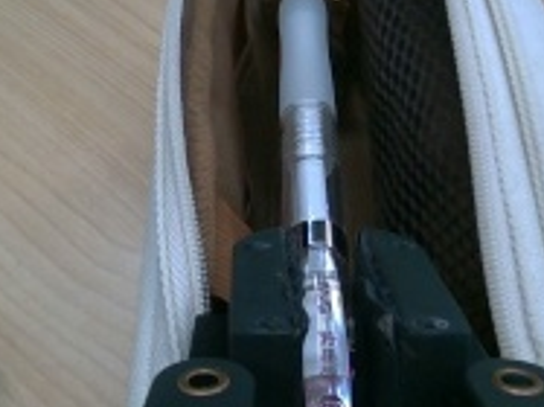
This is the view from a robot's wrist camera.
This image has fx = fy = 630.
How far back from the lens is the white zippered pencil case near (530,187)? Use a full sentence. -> Relative to the camera, the white zippered pencil case near (530,187) sits at a depth of 105 millimeters.
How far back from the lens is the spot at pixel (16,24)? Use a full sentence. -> Relative to the camera, the spot at pixel (16,24) sits at a depth of 294 millimeters.
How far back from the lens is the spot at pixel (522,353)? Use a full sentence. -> Relative to the camera, the spot at pixel (522,353) sits at a depth of 88 millimeters.
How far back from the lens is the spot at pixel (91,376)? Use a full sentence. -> Relative to the camera, the spot at pixel (91,376) sits at a depth of 194 millimeters.
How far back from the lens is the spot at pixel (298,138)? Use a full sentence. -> Relative to the camera, the spot at pixel (298,138) sits at a depth of 128 millimeters.
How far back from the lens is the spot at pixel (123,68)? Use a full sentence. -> Relative to the camera, the spot at pixel (123,68) sits at a depth of 275 millimeters.
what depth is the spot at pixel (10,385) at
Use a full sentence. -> The z-distance from the camera to the spot at pixel (10,385) is 193 millimeters.
